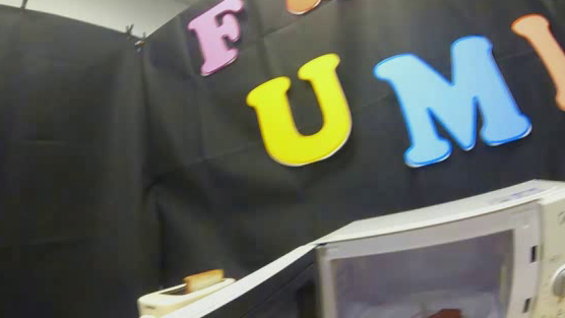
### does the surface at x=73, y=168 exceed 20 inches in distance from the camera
Yep

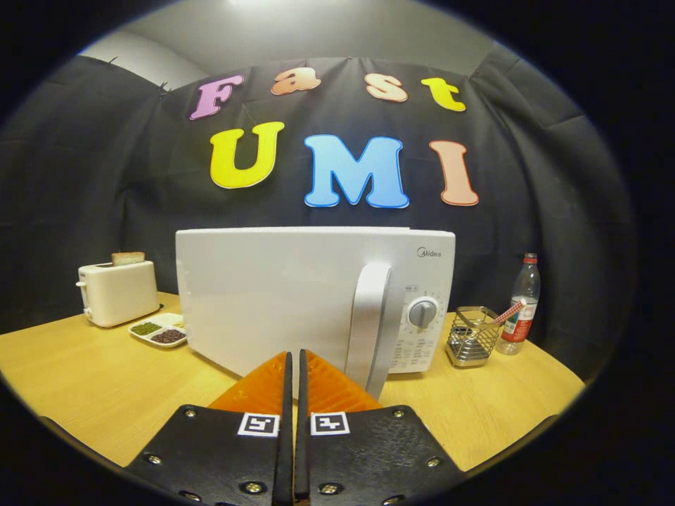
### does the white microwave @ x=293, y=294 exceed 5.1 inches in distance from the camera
Yep

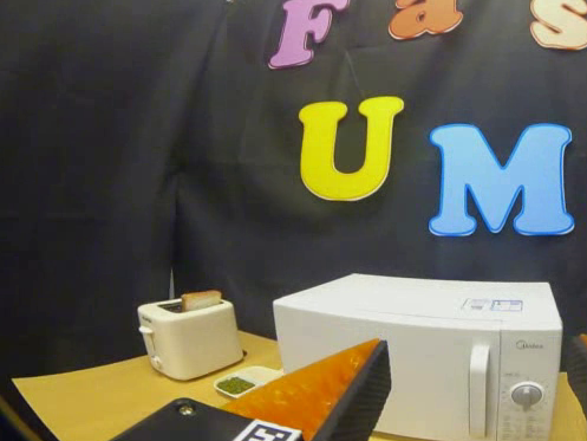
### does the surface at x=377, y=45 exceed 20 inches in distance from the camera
Yep

